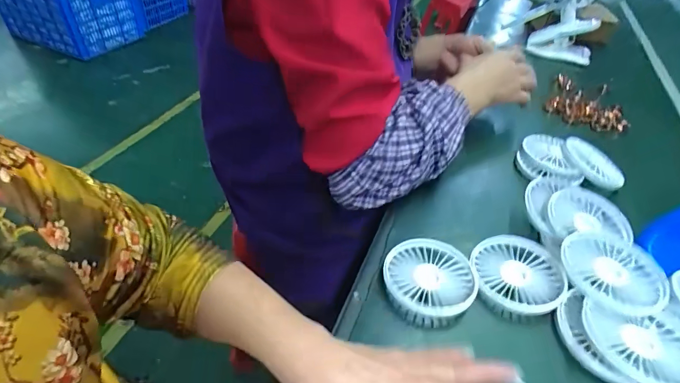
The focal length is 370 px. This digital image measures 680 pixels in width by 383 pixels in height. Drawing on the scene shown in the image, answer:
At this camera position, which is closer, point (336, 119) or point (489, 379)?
point (489, 379)

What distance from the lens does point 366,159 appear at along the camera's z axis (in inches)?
15.61

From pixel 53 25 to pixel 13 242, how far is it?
1.988m

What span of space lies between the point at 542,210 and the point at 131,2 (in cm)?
198.4

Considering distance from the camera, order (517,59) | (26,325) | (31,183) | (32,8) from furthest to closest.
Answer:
(32,8) → (517,59) → (31,183) → (26,325)

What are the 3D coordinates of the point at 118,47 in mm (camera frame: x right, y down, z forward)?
(-1065, -689, 1766)

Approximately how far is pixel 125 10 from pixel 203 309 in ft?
6.303

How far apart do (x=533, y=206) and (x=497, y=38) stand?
2.260 ft

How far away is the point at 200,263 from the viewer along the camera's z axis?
308mm

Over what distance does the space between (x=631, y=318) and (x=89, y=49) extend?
212.4 centimetres

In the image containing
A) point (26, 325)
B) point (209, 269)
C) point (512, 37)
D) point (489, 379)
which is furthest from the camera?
point (512, 37)

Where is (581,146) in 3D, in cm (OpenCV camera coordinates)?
(33.6, -6.3, 51.6)

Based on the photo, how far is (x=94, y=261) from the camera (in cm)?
22.4

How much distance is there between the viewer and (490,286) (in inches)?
14.45

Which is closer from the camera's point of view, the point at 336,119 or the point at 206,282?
the point at 206,282

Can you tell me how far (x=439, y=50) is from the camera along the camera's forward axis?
0.692 metres

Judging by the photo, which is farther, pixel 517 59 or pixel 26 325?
pixel 517 59

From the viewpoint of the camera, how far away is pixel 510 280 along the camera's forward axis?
1.221 feet

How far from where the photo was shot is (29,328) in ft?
0.558

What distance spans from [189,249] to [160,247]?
0.095ft

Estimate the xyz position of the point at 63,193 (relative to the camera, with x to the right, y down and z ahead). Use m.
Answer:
(-0.158, 0.001, 0.211)

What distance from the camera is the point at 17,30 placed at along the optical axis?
175.5 centimetres

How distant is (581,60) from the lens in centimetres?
83.1
